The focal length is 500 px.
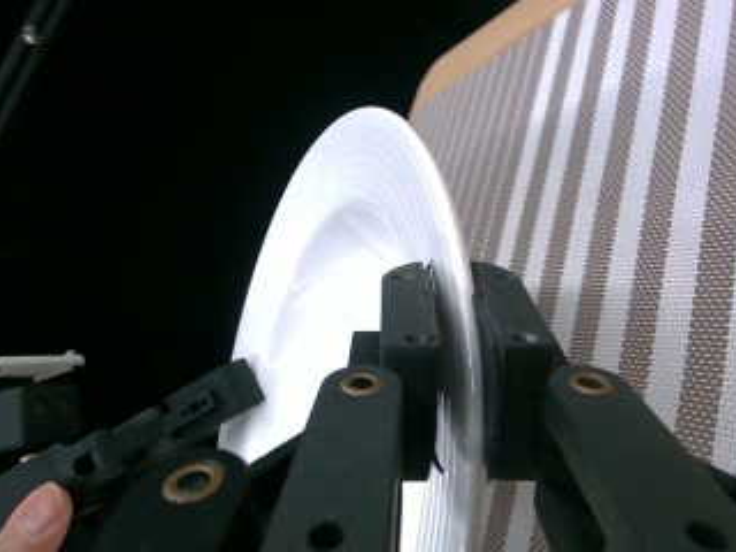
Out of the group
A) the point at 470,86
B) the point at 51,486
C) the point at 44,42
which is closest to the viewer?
the point at 51,486

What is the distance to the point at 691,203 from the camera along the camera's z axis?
0.162m

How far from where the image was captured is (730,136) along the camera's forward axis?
0.518 feet

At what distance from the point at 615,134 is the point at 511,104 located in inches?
3.62

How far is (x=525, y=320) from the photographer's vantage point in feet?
0.263

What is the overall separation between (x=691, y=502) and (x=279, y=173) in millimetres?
1049

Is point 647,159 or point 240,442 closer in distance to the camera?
point 647,159

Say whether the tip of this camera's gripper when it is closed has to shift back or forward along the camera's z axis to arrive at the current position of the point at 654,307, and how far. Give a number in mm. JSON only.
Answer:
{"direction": "forward", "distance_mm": 50}

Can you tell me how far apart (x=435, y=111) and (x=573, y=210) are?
195 mm

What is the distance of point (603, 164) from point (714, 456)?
122 mm

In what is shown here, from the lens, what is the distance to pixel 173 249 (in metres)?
0.995

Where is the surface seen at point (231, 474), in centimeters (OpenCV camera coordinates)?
(-1.5, 2.2, 5.6)

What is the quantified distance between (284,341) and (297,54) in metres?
0.924

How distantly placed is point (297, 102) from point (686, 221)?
0.975 metres

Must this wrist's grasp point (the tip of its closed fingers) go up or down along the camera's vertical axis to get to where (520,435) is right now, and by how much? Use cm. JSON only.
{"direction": "down", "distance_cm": 1.9}

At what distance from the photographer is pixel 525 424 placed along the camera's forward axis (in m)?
0.076

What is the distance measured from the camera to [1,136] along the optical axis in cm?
81.5

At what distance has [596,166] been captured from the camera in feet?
0.681

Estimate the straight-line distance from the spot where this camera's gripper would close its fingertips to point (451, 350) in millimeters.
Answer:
24

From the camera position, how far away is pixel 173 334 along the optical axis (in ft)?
3.358

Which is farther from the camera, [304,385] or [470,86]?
[470,86]

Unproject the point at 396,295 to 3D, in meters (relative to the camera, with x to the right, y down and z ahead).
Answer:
(0.005, 0.004, 0.092)

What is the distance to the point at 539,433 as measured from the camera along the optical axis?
0.072 meters

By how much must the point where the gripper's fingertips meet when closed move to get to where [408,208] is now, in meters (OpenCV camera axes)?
(-0.006, -0.026, 0.030)

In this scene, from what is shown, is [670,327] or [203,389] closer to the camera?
[670,327]

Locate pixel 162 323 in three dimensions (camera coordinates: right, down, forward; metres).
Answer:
(-0.402, 0.093, 1.013)

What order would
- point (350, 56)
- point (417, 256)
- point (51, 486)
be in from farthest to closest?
point (350, 56), point (51, 486), point (417, 256)
